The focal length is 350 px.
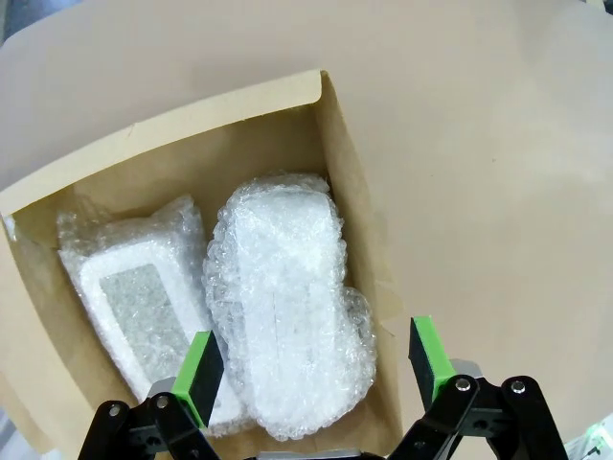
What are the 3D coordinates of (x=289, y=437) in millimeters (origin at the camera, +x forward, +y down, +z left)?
(191, 125, 12)

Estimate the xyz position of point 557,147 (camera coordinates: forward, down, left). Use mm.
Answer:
(240, -76, -215)

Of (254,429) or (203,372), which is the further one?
(254,429)

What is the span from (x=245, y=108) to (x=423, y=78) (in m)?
0.149

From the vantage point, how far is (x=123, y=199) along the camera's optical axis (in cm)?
21.8

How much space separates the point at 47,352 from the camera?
0.510 ft

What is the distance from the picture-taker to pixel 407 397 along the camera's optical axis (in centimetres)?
29.0

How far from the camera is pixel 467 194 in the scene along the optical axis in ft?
0.799

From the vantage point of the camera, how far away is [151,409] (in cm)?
9.0

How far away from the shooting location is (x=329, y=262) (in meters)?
0.167

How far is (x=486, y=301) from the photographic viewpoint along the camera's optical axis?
27.1 cm

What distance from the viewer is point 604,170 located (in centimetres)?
25.1

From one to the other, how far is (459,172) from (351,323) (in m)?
0.141

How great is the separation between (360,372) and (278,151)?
14.6cm

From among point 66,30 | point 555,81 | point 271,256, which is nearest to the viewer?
point 271,256

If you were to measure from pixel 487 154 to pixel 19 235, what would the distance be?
0.314 metres

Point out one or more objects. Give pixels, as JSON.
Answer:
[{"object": "box", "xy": [191, 135]}]

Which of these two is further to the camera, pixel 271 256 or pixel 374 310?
pixel 374 310
